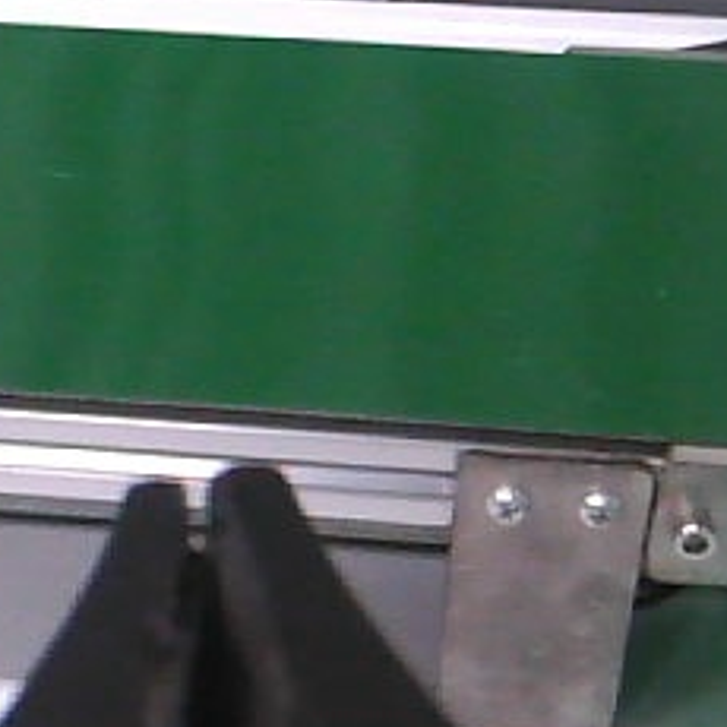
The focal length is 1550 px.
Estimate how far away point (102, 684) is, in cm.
8.3
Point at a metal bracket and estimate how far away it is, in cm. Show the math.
Pixel: (545, 529)
Endpoints: (450, 587), (629, 602)
Apparent size = √((629 - 450)² + (602 - 587)²) = 180 px
Actual size ≈ 3.3 cm
Depth = focal length × actual size / apparent size = 1550 × 3.3 / 180 = 28.4 cm
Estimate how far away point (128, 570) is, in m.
0.096
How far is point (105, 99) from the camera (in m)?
0.376
